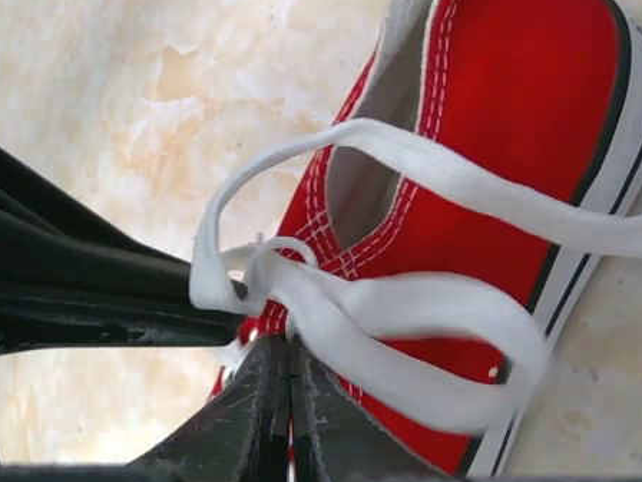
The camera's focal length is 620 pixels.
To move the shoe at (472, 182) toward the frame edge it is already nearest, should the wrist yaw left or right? Left.
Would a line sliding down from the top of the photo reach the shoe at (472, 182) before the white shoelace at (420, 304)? Yes.
